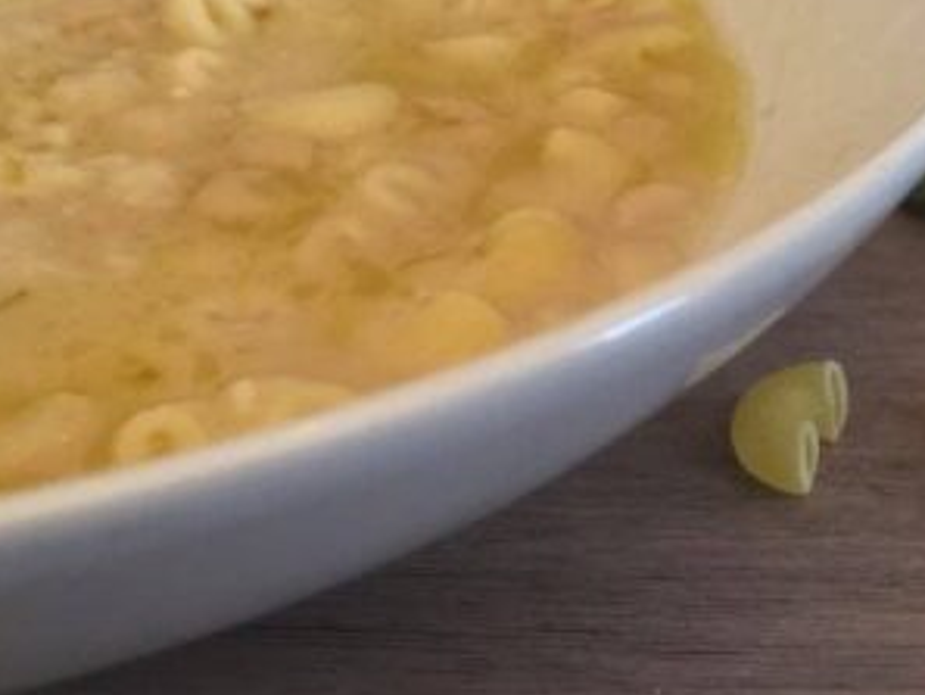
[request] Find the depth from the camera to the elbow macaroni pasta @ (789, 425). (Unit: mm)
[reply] Somewhere near 380 millimetres.
